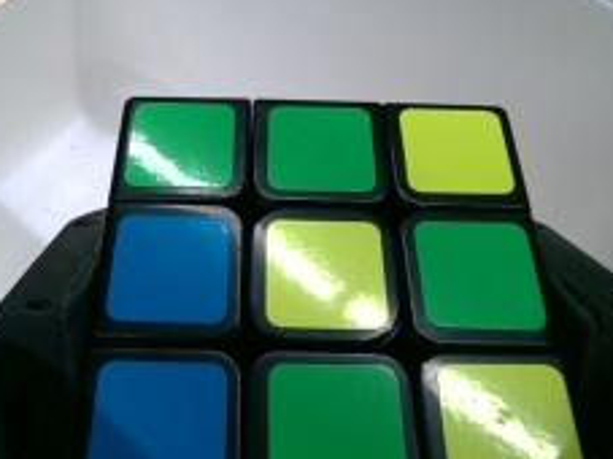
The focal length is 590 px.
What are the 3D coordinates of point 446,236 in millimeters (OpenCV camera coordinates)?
(20, 1, 85)

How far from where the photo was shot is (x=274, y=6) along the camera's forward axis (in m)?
0.243

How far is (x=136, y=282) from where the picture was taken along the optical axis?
0.078 metres

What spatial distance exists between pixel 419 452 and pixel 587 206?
0.515 ft

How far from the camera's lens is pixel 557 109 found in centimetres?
19.9

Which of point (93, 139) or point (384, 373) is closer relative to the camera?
point (384, 373)

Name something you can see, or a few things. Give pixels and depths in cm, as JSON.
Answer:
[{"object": "cube", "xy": [330, 311], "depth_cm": 7.8}]

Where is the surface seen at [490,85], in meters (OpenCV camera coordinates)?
(0.063, -0.050, 0.209)

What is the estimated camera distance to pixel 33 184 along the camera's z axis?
0.974ft

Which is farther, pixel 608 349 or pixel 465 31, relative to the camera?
pixel 465 31

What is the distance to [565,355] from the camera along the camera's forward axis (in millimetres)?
78

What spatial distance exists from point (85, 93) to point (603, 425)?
0.993 feet

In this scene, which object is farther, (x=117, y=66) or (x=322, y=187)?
(x=117, y=66)

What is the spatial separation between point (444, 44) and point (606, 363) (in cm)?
15.9

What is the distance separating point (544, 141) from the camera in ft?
0.689

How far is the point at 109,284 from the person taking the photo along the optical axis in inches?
3.03

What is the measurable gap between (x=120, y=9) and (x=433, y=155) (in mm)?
246

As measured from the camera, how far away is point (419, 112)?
97mm
